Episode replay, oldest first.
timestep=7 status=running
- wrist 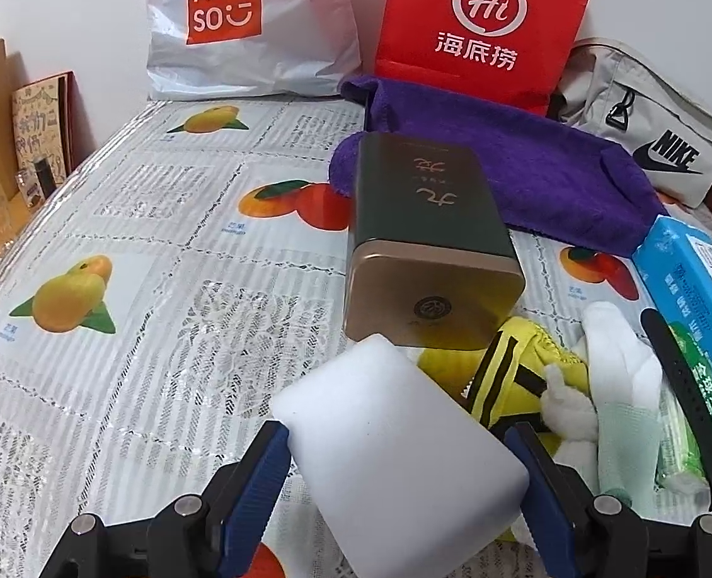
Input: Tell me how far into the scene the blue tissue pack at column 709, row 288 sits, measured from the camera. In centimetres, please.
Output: 20.0 cm
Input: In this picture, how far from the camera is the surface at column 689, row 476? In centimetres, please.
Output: 13.2 cm
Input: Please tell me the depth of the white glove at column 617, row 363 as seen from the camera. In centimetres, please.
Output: 15.9 cm
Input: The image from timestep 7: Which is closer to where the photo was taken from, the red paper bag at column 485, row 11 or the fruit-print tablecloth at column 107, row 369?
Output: The fruit-print tablecloth
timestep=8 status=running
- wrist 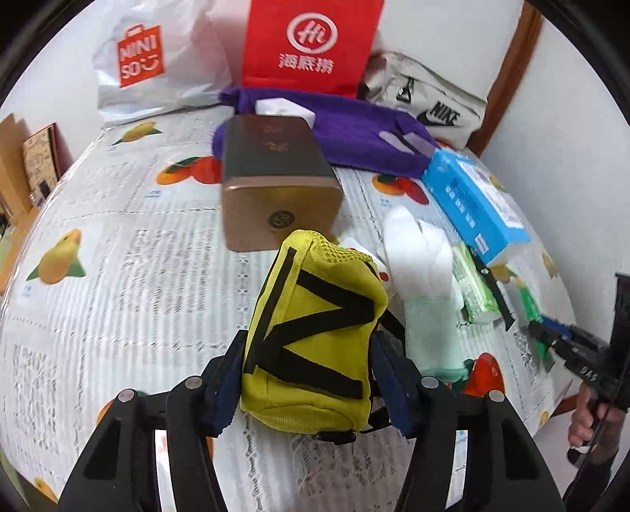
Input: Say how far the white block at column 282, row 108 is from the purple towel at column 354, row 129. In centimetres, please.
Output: 13.1 cm
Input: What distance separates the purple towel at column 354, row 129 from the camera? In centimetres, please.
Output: 34.7 cm
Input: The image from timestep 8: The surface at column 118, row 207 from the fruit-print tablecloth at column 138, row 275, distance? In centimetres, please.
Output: 9.4 cm
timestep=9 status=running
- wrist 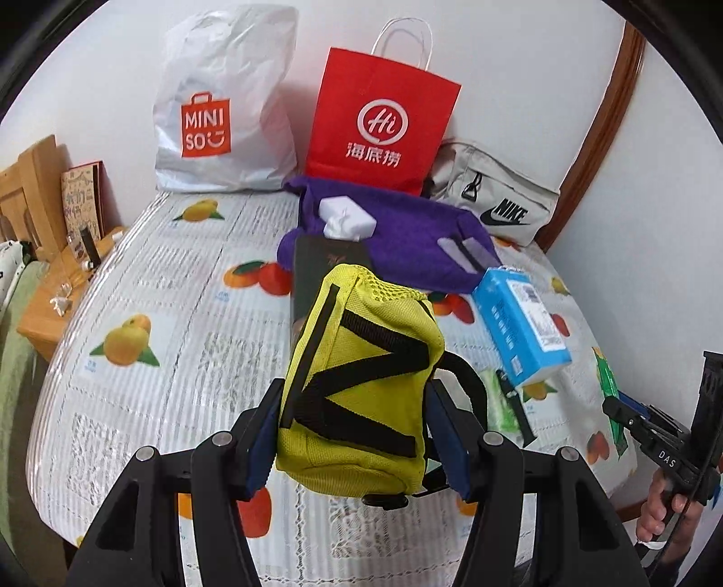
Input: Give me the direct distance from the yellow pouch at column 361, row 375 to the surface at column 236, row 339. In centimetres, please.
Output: 19.5 cm
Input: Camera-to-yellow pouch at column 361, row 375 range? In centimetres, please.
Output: 9.9 cm
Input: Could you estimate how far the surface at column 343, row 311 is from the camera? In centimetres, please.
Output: 9.9 cm
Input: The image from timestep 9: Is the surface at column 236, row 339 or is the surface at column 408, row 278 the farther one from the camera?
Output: The surface at column 408, row 278
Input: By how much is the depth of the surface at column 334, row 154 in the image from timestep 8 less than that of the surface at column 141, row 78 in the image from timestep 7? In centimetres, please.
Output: 26.3 cm
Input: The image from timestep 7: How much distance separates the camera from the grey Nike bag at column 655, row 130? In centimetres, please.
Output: 38.0 cm
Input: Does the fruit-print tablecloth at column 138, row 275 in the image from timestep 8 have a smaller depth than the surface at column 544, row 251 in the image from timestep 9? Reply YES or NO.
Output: YES
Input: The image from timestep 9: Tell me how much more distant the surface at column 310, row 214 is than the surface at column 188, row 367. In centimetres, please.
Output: 16.5 cm
